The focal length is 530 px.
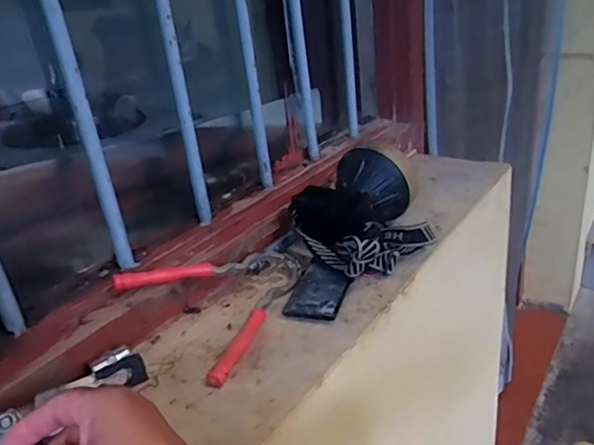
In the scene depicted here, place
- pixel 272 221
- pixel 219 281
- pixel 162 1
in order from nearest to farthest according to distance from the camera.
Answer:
pixel 162 1, pixel 219 281, pixel 272 221

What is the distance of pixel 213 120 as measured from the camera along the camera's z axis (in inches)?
25.31

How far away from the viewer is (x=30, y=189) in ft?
1.729

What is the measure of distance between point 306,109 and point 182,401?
1.330 ft

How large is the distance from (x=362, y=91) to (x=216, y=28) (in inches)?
13.13

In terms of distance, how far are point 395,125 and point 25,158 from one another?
1.745 feet

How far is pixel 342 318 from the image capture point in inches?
19.21

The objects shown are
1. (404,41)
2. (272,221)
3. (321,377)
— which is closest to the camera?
(321,377)

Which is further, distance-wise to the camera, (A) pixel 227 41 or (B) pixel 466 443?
(B) pixel 466 443

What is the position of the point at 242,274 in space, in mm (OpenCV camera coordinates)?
(-56, 55, 571)

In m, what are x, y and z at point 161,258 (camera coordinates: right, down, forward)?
(-0.130, 0.035, 0.535)

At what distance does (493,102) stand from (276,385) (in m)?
0.849

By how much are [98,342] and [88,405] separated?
15.1cm

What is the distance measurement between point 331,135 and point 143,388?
0.493 meters

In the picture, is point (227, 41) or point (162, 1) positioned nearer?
point (162, 1)

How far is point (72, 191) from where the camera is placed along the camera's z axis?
539 millimetres

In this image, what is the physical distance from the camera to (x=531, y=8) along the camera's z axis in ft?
3.771

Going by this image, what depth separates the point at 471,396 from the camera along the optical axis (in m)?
0.741

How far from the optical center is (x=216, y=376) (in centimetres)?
42.6

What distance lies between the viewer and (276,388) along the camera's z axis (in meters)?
0.422

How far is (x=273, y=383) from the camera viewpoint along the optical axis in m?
0.426

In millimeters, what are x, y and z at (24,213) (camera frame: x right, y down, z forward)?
(-254, -9, 531)

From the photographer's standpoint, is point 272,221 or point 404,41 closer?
point 272,221
